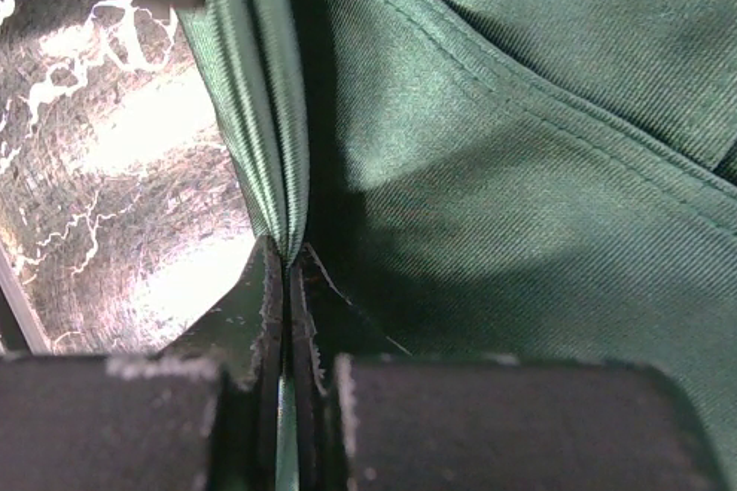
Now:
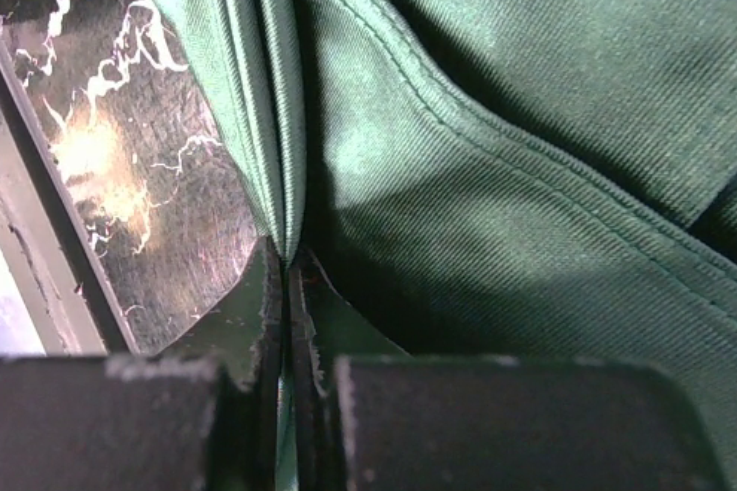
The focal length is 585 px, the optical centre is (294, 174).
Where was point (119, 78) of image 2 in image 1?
[74, 82]
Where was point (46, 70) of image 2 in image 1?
out of view
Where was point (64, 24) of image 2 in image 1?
[5, 28]
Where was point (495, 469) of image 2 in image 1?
on the gripper
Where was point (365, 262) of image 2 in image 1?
[372, 242]
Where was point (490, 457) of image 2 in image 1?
on the gripper
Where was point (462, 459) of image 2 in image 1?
on the gripper
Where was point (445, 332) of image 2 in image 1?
[456, 300]
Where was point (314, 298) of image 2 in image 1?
on the gripper
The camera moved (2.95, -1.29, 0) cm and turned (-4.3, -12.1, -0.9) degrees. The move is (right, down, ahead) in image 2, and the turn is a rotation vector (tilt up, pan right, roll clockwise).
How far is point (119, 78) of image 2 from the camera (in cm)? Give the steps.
Same point in image 1: (74, 82)
Lens distortion: small
With the camera's turn undone = (74, 82) rotated by (4.3, 12.1, 0.9) degrees = (206, 40)
Disparity in x = 206 - 119 = 87 px
Pixels from centre = 206 - 294 = -88 px
Depth = (focal length · move right - pixels from centre · move ahead) / disparity = (585 · 2.95 - (-88) · 0) / 87 = (1725.75 - 0) / 87 = 1725.75 / 87 = 19.8 cm
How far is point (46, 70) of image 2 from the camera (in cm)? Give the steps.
Same point in image 1: out of view, so can't triangulate
Depth by eye ≈ 24.9 cm
